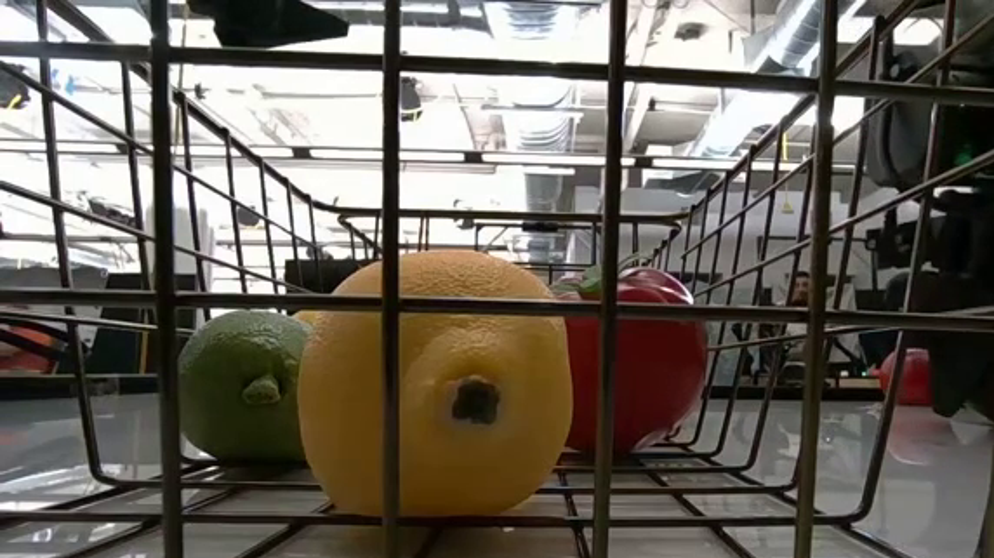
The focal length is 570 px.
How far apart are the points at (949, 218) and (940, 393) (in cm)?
11.7
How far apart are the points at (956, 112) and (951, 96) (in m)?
0.009
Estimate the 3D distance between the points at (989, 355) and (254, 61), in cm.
59.5
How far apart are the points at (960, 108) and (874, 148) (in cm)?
4.9
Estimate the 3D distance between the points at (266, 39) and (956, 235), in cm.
52.7
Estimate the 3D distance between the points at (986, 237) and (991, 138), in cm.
7.1
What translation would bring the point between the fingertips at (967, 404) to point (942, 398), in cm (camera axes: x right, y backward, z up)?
-3.3, 2.3, 0.7
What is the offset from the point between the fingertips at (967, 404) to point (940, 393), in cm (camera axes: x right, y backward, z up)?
-3.4, 2.3, 1.1
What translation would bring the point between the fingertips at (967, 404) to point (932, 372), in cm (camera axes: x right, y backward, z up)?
-4.1, 2.4, 2.5
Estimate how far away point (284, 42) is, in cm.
46.1
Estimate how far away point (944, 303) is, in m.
0.322
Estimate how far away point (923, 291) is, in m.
0.331
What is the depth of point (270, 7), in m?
0.452
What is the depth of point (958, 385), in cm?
36.6
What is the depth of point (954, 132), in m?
0.311
